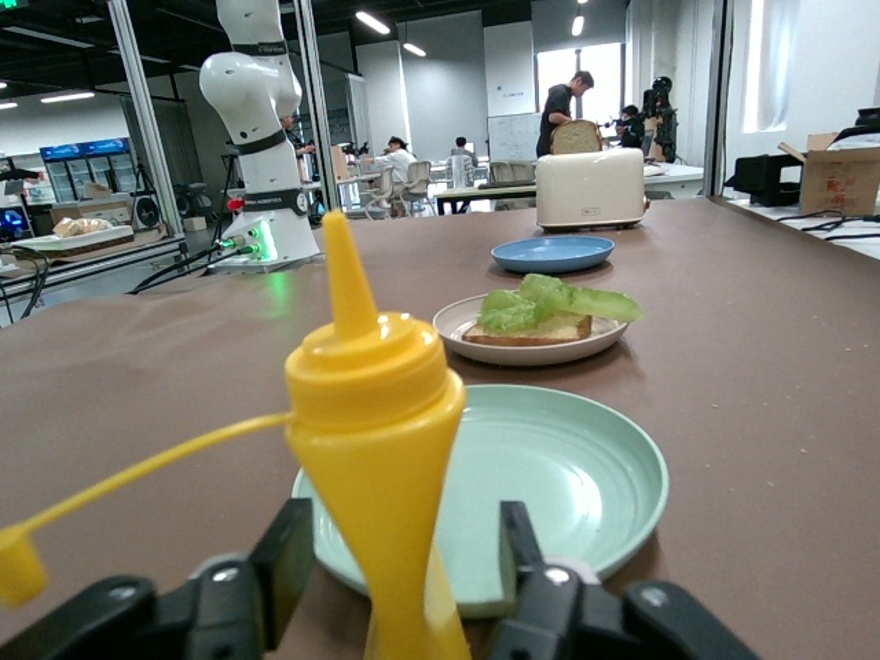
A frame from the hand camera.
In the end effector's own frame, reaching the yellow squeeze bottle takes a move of 0 cm left, 6 cm up and 6 cm back.
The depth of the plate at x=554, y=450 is 33 cm.
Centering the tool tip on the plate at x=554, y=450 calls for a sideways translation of 8 cm right.
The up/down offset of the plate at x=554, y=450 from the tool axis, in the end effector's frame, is 3 cm down.
